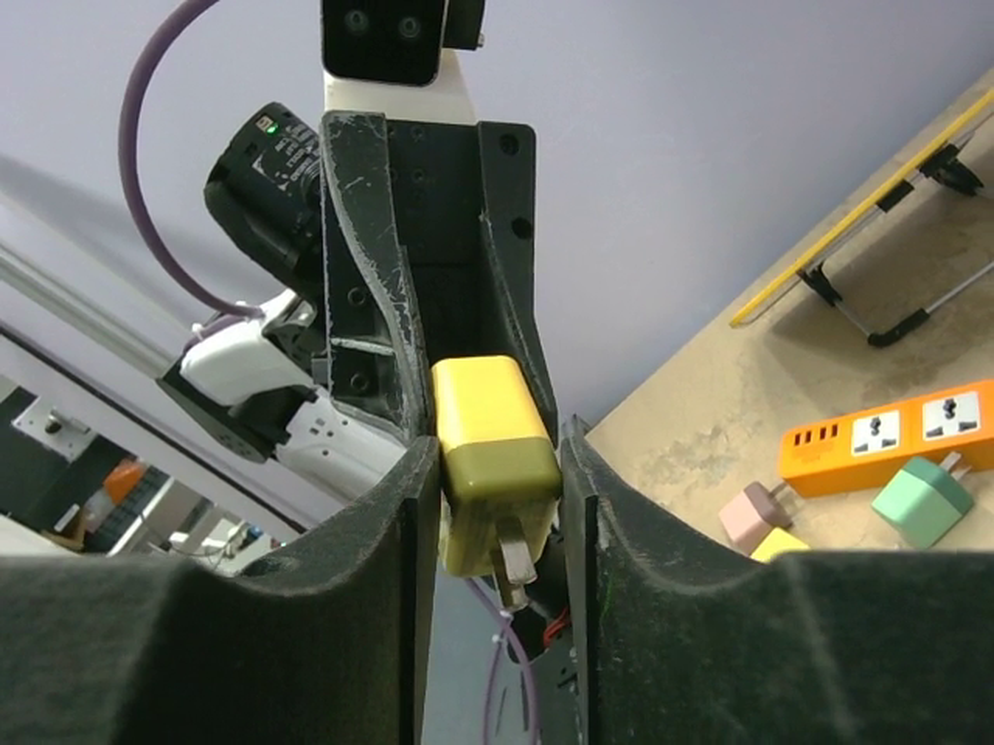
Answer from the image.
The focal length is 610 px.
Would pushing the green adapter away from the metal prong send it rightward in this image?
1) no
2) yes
2) yes

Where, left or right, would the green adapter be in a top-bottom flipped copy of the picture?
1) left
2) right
2) right

